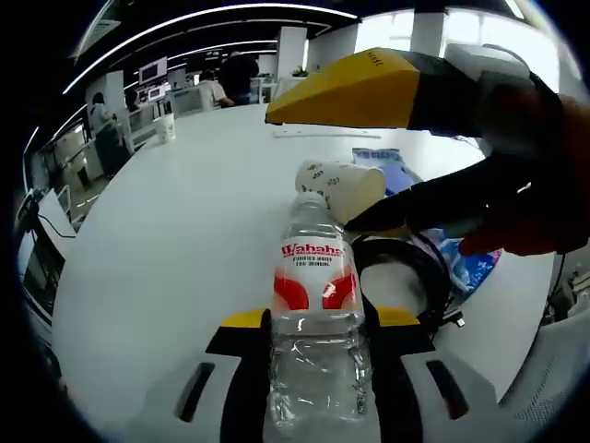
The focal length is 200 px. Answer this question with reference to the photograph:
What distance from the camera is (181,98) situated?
1598 millimetres

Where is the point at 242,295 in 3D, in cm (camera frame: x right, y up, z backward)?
(-5.7, -5.6, -14.6)

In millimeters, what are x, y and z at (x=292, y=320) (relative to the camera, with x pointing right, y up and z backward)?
(-10, -45, -86)

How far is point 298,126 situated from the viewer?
49.0cm

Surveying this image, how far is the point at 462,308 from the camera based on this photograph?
0.141m

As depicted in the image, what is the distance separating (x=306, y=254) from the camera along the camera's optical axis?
108 millimetres

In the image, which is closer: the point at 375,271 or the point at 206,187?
the point at 375,271

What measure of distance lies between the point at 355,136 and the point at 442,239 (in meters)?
0.389

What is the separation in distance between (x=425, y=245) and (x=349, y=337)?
0.472 feet

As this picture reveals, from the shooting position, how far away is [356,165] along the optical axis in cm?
17.6

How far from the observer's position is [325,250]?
0.111 metres

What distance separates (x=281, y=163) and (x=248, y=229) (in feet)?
0.515

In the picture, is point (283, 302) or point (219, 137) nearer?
point (283, 302)

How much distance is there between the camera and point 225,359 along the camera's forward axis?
5.9 cm

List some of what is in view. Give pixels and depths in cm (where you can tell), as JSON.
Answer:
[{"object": "tipped paper cup", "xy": [343, 186], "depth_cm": 17.0}, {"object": "Wahaha water bottle", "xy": [313, 314]}, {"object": "white table", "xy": [184, 240], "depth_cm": 18.1}, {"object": "black coiled cable", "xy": [406, 276]}]

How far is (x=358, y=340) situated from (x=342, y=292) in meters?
0.027

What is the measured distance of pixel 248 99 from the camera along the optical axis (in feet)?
6.578

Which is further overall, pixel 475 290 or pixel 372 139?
pixel 372 139
